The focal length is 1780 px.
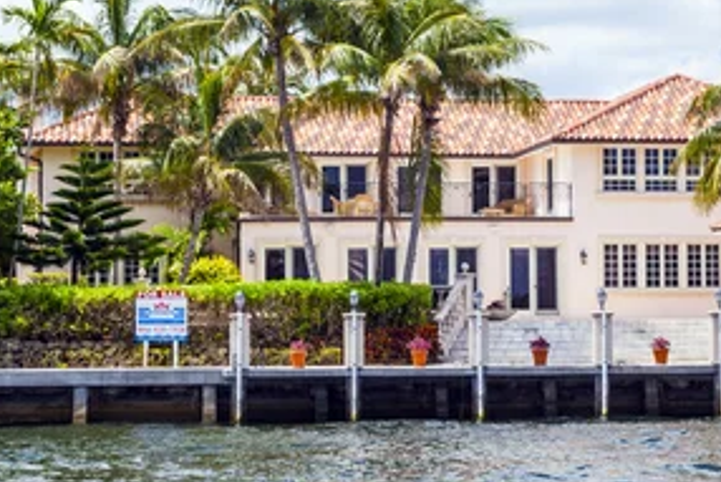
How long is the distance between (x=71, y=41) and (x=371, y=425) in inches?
884

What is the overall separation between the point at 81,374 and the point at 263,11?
11.6 meters

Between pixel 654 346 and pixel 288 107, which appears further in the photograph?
pixel 288 107

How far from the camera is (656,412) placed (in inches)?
1395

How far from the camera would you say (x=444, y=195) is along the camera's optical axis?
173ft

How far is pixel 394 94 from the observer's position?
4263cm

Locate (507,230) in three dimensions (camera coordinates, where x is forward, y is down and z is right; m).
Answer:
(51.27, -0.29, 4.26)

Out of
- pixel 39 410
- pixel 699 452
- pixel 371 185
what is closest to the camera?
pixel 699 452

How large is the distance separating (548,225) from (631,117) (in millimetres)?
4260

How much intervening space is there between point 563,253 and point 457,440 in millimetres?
20458

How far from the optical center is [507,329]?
4312 cm

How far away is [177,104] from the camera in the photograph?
53.3 m

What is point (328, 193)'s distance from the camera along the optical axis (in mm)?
52956

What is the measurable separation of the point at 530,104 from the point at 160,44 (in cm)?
953

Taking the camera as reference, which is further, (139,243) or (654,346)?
(139,243)

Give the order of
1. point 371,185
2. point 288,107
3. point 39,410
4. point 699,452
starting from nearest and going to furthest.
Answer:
point 699,452 → point 39,410 → point 288,107 → point 371,185

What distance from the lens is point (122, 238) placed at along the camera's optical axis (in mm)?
48854

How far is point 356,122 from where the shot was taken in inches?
2180

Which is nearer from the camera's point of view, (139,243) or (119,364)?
(119,364)

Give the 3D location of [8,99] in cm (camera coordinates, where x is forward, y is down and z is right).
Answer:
(5641, -441, -1091)

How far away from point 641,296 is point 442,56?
469 inches

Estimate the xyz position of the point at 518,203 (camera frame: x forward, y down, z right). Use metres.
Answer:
(51.97, -1.11, 4.62)

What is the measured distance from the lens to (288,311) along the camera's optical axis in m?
38.7
